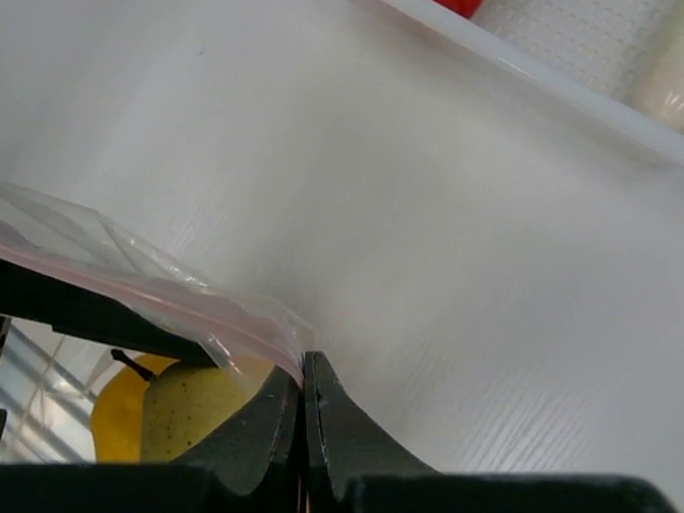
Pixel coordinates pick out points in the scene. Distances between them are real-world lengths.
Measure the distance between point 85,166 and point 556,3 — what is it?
0.39 meters

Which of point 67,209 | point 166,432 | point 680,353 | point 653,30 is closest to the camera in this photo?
point 166,432

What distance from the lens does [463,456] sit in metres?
0.37

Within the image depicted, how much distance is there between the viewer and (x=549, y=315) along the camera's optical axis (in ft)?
1.24

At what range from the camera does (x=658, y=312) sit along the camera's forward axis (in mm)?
368

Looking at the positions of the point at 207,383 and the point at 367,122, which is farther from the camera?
the point at 367,122

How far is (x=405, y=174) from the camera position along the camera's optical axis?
1.326 feet

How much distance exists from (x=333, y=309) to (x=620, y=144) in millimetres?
228

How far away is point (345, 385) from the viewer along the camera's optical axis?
387 millimetres

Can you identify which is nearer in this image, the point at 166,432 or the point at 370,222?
the point at 166,432

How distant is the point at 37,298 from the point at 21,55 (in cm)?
40.0

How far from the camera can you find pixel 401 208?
401 mm

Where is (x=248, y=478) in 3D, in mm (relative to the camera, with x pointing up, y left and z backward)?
(-28, 12, -67)

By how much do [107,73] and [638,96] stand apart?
0.40 meters

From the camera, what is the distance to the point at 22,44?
464 mm

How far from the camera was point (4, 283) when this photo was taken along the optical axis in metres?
0.16

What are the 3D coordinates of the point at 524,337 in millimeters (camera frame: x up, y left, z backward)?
(-57, -127, -377)

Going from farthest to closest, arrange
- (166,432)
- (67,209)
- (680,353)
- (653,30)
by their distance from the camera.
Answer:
(67,209), (653,30), (680,353), (166,432)

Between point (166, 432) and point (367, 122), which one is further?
point (367, 122)

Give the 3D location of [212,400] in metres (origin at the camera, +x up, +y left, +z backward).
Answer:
(-0.054, 0.048, -0.196)

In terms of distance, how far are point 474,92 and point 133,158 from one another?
27.2cm

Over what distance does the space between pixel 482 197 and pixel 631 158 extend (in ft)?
0.34

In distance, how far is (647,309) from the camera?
36.9cm
